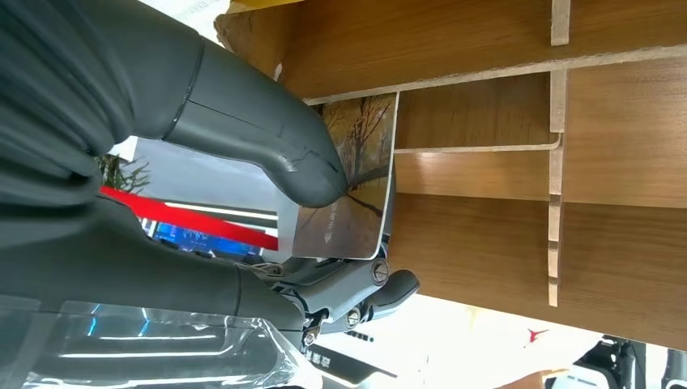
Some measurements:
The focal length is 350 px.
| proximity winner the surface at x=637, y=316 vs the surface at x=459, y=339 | the surface at x=637, y=316 |
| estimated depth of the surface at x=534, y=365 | 69.0 cm |
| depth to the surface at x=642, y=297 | 16.9 cm |
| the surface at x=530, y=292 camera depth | 19.5 cm |
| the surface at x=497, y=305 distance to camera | 20.0 cm |
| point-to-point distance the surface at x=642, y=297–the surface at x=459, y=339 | 52.3 cm |
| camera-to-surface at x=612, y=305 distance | 17.4 cm |
